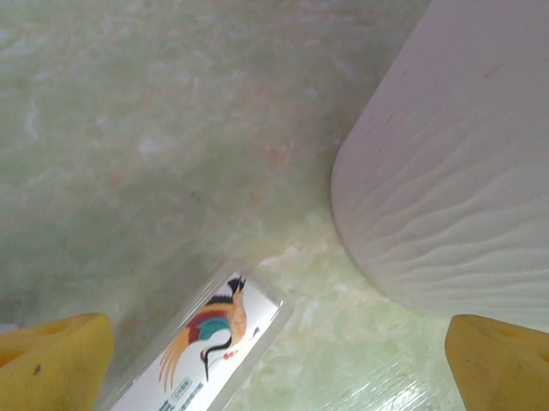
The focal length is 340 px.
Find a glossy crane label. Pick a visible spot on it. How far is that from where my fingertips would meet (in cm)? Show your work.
Where the fingertips would meet: at (278, 310), depth: about 9.5 cm
Glossy crane label: at (187, 376), depth: about 19.3 cm
Forward = object depth - fingertip depth = 19.3 - 9.5 = 9.8 cm
Right of the fingertips: about -5.1 cm
Down from the fingertips: about 6.9 cm
Distance = sqrt(forward^2 + right^2 + down^2) = sqrt(9.8^2 + (-5.1)^2 + 6.9^2) = 13.0 cm
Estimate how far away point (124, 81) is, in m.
0.317
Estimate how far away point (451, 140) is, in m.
0.155
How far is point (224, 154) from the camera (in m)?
0.314
